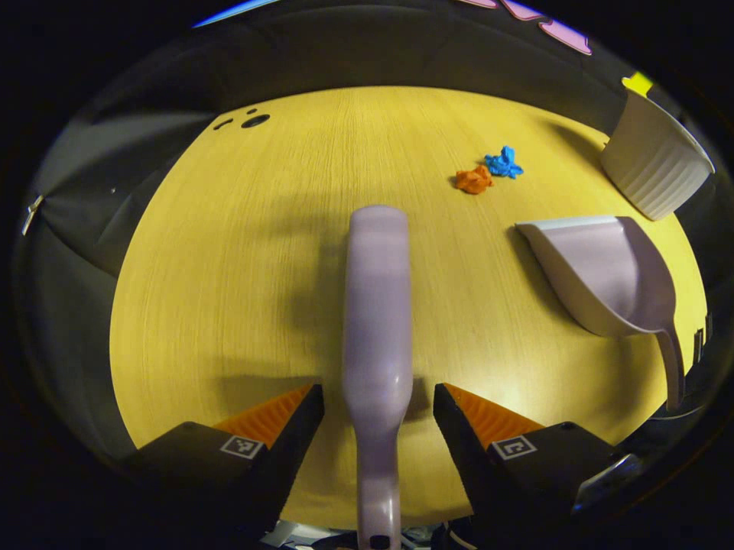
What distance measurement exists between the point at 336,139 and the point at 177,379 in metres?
0.339

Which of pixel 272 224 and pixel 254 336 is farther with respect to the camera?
pixel 272 224

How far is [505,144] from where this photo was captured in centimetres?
25.3

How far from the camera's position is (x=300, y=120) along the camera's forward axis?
0.293 m

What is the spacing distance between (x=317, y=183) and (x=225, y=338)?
0.595 feet

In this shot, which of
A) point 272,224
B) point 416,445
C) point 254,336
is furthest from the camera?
point 272,224

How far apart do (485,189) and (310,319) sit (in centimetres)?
20.9

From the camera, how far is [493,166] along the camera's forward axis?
218 millimetres

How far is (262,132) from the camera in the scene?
0.286 meters

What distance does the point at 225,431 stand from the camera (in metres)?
0.070

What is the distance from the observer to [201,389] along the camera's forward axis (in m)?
0.144

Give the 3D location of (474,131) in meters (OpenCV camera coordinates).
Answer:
(0.150, -0.234, 0.266)

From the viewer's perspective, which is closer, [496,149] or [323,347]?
[323,347]

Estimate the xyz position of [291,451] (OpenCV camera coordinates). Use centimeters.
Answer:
(-3.3, 8.5, 7.5)

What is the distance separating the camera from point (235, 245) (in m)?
0.198

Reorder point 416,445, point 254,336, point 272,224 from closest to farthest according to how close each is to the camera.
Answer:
point 416,445 < point 254,336 < point 272,224

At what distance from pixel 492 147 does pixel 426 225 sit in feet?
0.619

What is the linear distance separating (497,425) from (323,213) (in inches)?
8.35

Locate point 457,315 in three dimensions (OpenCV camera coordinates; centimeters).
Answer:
(6.5, 3.3, 16.6)

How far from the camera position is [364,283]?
124 millimetres

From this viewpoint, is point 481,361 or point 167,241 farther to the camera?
point 167,241

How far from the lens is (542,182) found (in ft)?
0.730

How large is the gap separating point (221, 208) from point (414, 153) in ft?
0.730
